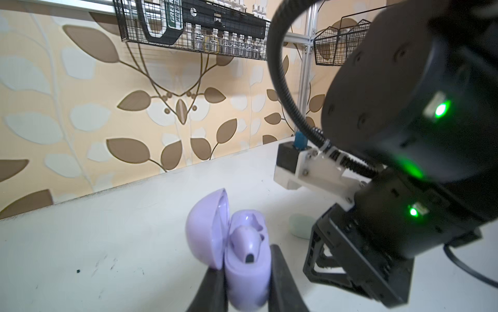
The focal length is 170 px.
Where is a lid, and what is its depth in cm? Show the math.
Pixel: (206, 228)
Opposite edges: (186, 225), (228, 229)
Size in pixels = √((228 - 186)² + (229 - 225)²) = 42 px
Real size ≈ 2.0 cm
Depth = focal length × real size / size in pixels = 170 × 2.0 / 42 = 8.1 cm
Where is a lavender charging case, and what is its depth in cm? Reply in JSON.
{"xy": [225, 242], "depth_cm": 8.3}
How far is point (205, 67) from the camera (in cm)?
57.7
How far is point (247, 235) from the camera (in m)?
0.075
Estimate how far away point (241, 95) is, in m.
0.689
